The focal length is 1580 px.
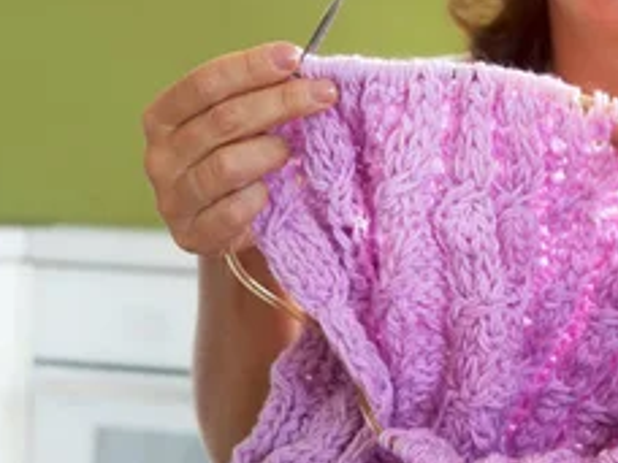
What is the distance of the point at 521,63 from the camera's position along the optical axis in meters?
1.24

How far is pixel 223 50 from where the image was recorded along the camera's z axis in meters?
2.96

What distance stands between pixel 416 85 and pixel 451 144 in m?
0.03

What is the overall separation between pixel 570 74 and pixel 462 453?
52 cm

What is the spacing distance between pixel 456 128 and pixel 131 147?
224cm

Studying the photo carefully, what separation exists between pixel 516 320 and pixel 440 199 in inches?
2.6

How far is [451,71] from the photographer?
757 mm

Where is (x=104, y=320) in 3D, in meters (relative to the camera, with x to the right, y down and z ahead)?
(-0.31, 0.14, 2.39)

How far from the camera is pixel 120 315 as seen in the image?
238cm

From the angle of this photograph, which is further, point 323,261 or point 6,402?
point 6,402

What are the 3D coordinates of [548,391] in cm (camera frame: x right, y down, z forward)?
(11, 8, 75)

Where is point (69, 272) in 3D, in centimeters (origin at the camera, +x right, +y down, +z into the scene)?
(-37, 6, 241)

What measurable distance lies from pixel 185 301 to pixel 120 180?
681mm

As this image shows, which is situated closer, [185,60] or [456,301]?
[456,301]

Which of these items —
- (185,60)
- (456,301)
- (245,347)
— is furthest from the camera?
(185,60)

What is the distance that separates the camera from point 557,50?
1218 millimetres

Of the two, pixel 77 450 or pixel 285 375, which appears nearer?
pixel 285 375

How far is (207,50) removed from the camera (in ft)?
9.63

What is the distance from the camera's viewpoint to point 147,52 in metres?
2.96

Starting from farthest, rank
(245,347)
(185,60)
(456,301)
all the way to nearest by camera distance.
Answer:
(185,60), (245,347), (456,301)

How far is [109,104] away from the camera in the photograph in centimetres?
298

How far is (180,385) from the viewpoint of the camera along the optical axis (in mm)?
2335

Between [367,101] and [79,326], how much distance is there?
1689 mm
